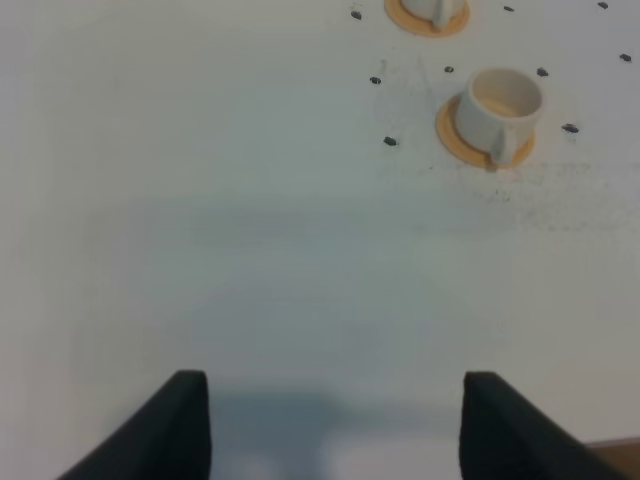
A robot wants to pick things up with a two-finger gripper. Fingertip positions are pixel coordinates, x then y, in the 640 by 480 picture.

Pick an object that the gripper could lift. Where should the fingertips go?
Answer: [[443, 103], [545, 141]]

